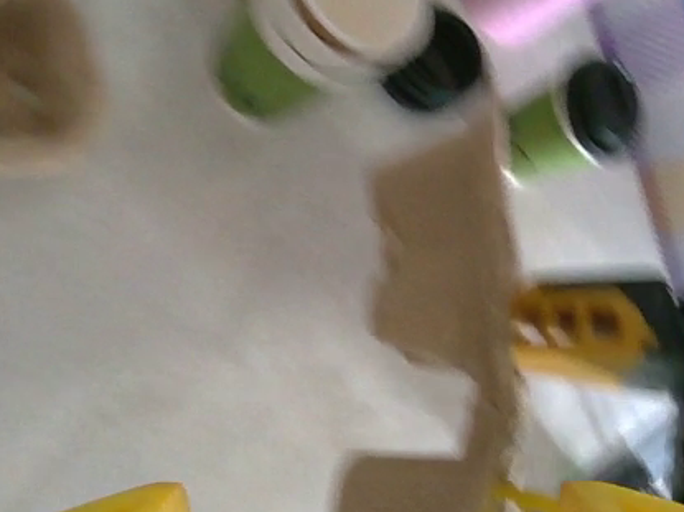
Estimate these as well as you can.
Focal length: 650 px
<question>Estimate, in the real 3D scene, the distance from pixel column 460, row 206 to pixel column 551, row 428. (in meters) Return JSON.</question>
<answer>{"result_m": 0.453}</answer>
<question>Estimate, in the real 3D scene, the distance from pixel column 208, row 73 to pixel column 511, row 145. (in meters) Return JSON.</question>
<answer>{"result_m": 0.264}</answer>
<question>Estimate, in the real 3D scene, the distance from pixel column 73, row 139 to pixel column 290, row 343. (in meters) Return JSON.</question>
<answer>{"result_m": 0.192}</answer>
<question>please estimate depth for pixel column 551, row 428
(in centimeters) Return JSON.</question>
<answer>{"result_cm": 57.2}</answer>
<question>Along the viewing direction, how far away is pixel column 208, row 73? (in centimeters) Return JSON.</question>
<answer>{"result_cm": 45.0}</answer>
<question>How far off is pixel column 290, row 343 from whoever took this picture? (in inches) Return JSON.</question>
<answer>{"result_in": 17.5}</answer>
